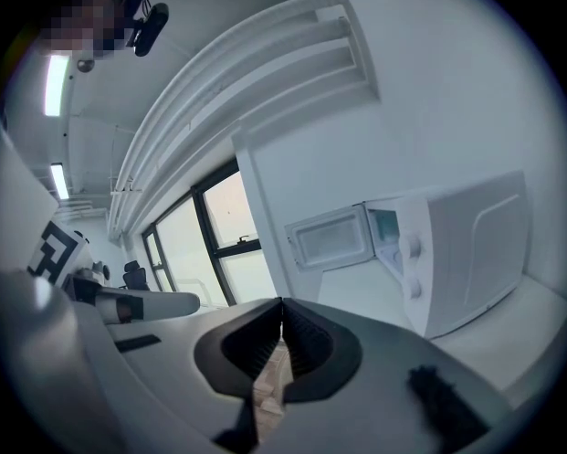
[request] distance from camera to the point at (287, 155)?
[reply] From the viewpoint of this photo, the point at (287, 155) is 32.2 inches away.
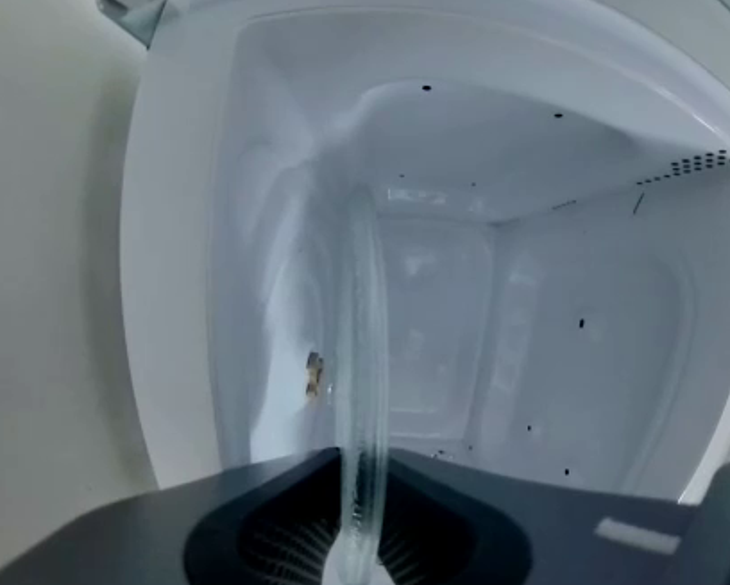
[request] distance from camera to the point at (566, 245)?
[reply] From the viewpoint of this photo, the point at (566, 245) is 7.0 inches away.
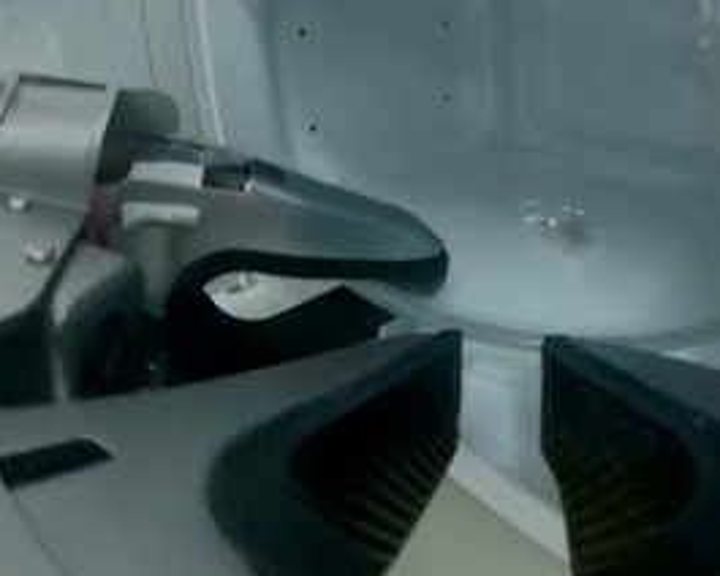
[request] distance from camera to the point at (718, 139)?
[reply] From the viewpoint of this photo, the point at (718, 139) is 7.9 inches away.
